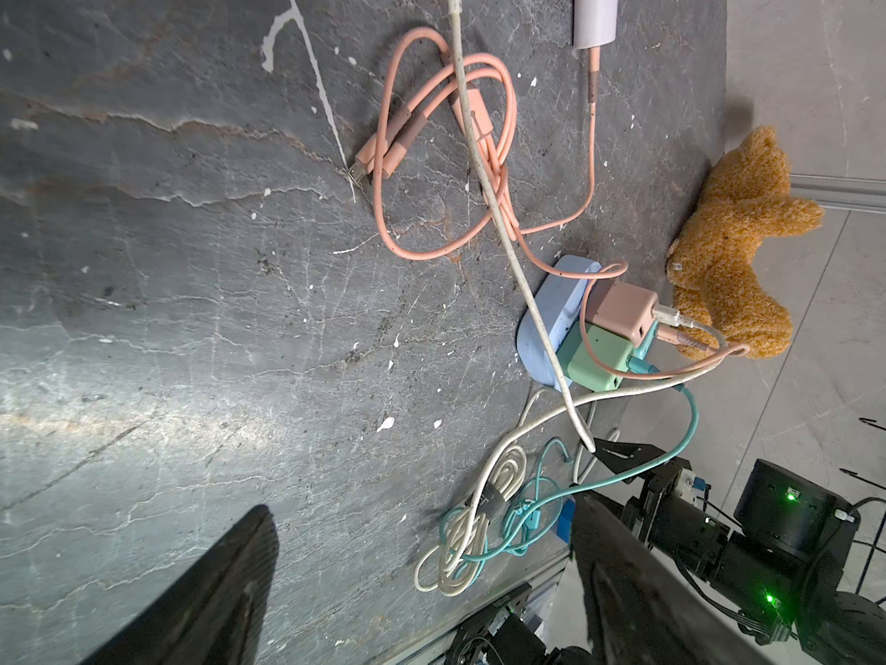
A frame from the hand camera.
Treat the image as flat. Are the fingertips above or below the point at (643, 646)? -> above
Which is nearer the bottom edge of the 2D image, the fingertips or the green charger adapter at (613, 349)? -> the fingertips
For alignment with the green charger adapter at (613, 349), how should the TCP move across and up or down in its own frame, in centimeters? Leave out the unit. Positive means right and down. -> +14.1, +5.8
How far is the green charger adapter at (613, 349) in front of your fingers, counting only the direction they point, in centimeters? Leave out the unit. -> 17.7
